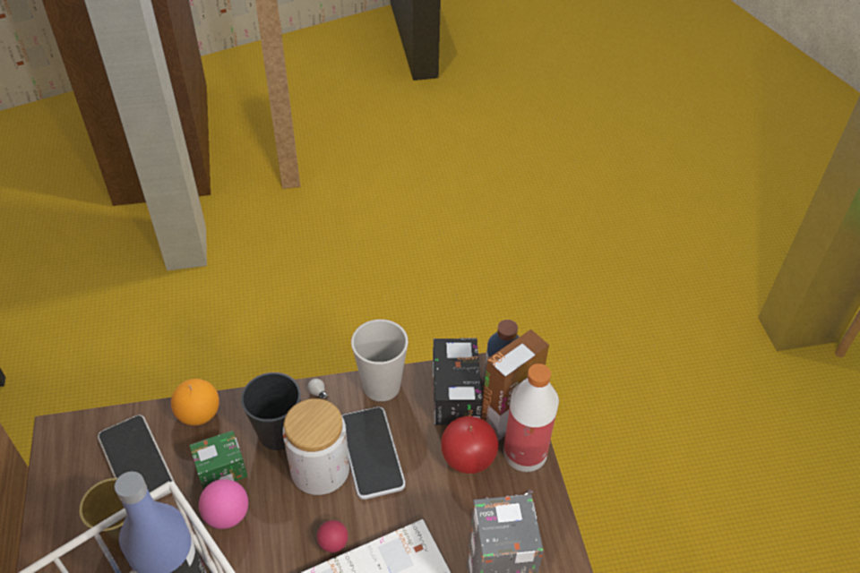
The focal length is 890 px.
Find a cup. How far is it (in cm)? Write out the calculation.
Location: (380, 349)
Edge pixels: (379, 320), (379, 400)
Apparent size = 400 - 320 = 80 px
Actual size ~ 12.7 cm
Distance from the camera = focal length * actual size / apparent size = 890 * 12.7 / 80 = 141.3 cm
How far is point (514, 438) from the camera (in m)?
1.263
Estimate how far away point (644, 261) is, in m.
2.891
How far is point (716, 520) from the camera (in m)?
2.289
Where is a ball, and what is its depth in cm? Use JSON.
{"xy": [332, 536], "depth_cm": 119.8}
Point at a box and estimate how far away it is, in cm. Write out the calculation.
Location: (219, 459)
Edge pixels: (196, 468), (240, 453)
Apparent size = sqrt((240 - 196)**2 + (468 - 453)**2) = 46 px
Actual size ~ 6.4 cm
Distance from the camera = focal length * actual size / apparent size = 890 * 6.4 / 46 = 123.8 cm
